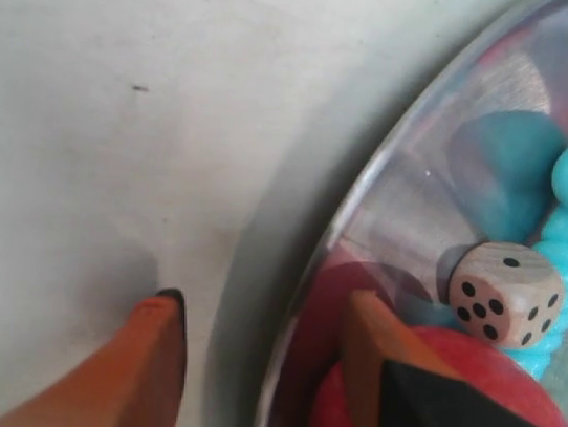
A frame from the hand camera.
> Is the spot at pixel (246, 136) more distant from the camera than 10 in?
No
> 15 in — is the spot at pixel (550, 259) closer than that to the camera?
Yes
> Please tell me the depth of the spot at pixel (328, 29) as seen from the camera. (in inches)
Maybe 5.1 in.
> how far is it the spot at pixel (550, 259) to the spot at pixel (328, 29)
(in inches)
Just about 4.5 in.
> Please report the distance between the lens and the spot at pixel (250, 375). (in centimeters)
I'd say 16.4 cm.
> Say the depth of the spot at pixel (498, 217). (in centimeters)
Roughly 18.2 cm.
